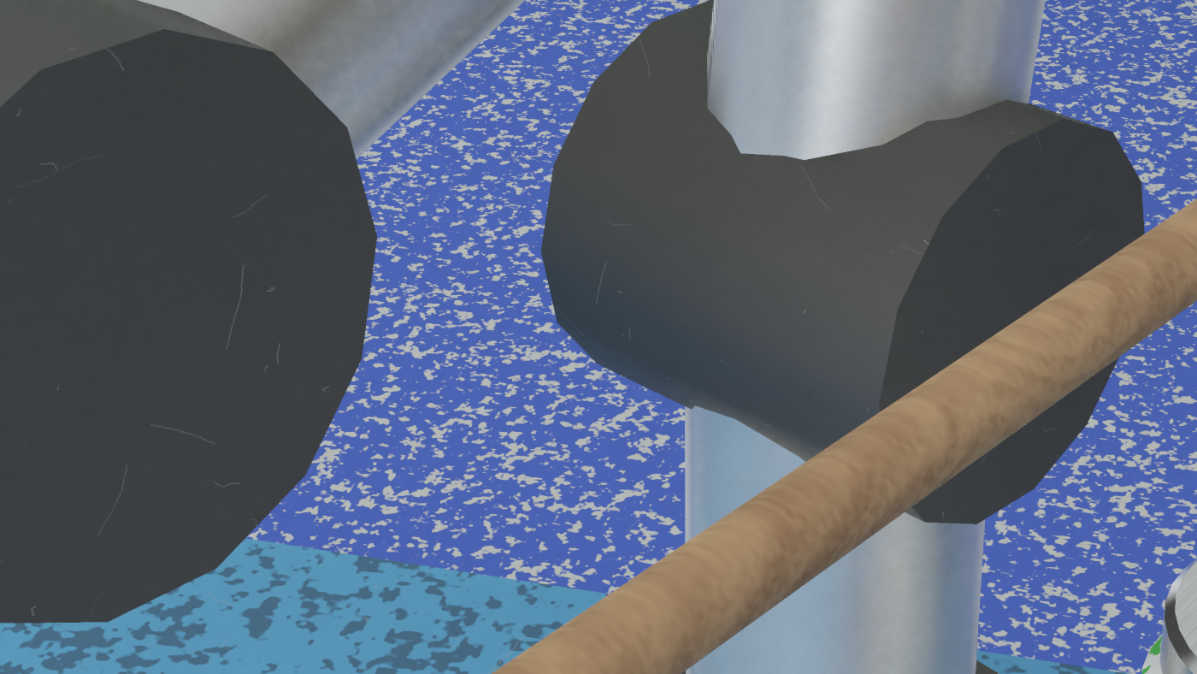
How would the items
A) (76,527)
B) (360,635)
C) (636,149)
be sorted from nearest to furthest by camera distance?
(76,527) → (636,149) → (360,635)

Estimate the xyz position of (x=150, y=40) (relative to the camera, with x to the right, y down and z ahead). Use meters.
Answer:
(-0.064, -0.042, 0.375)

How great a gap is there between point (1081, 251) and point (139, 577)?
0.254m

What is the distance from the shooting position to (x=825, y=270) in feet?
1.805

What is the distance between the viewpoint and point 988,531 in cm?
213.7

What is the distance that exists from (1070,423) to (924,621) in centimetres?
5.8

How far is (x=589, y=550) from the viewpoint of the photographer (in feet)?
6.967

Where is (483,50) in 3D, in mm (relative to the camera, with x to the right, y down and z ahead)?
(-134, -333, 3048)

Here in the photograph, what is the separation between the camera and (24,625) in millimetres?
791

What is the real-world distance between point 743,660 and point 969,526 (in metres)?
0.063

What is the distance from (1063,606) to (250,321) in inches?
66.91

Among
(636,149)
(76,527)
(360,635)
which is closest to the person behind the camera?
(76,527)

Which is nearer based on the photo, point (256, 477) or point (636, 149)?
point (256, 477)

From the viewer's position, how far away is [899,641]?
0.618m

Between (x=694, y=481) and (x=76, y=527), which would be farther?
(x=694, y=481)

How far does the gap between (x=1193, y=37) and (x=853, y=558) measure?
8.365 ft

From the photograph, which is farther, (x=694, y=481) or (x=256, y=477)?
(x=694, y=481)

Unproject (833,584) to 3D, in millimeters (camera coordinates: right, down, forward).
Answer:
(54, 57, 607)

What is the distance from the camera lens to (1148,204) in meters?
2.658

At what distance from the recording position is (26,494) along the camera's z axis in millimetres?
387

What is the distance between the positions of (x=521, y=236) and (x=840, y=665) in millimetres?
2017

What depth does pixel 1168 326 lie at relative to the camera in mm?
2434

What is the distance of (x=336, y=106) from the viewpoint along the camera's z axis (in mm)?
428
